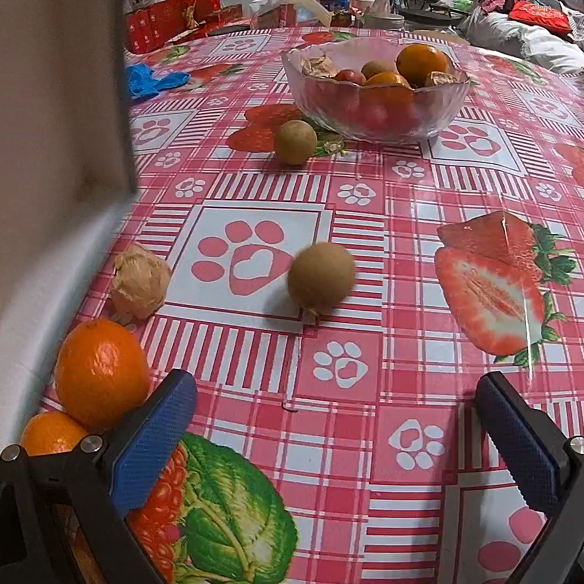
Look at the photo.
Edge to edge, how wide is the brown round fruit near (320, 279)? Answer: 27 millimeters
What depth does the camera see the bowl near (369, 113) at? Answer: 176 millimeters
